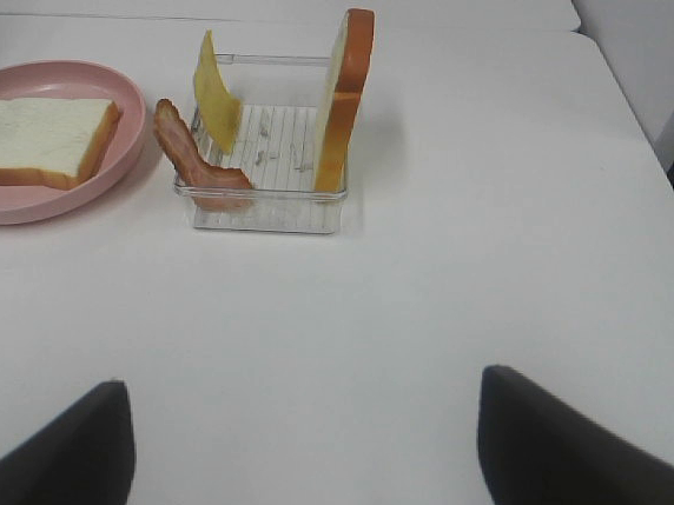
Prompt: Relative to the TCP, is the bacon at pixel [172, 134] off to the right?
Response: no

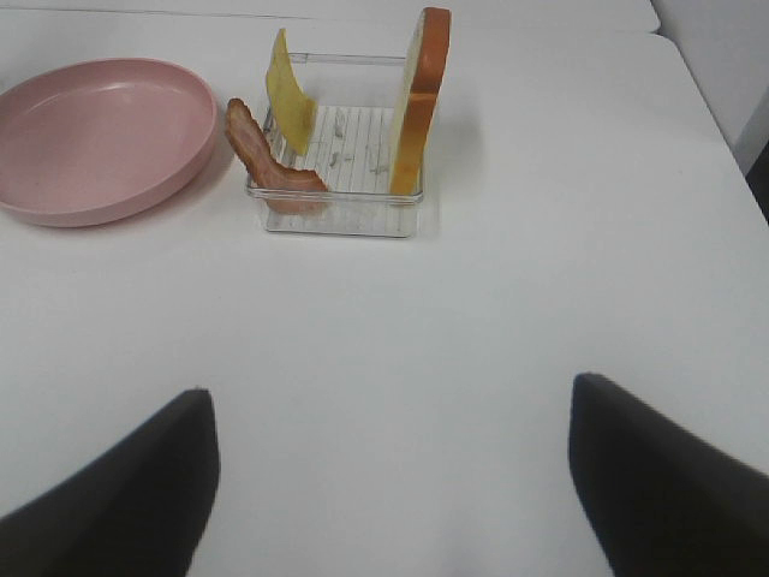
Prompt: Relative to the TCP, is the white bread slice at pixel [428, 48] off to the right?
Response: yes

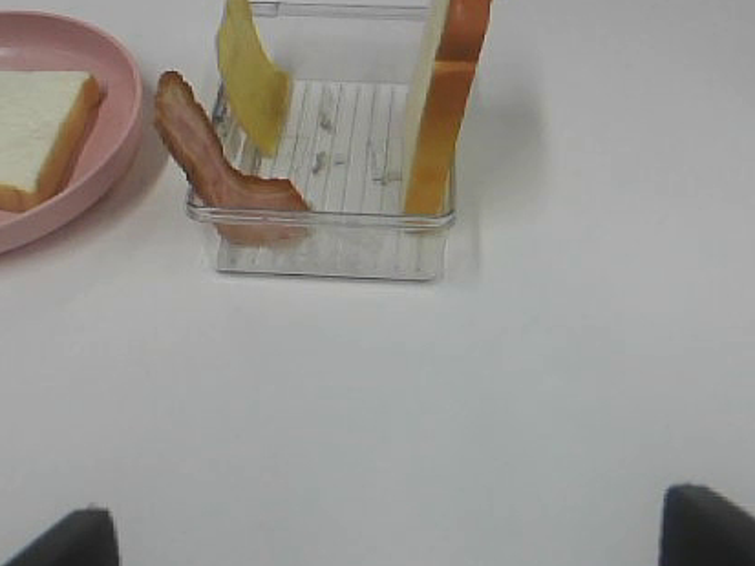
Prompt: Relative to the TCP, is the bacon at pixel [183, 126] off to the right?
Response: no

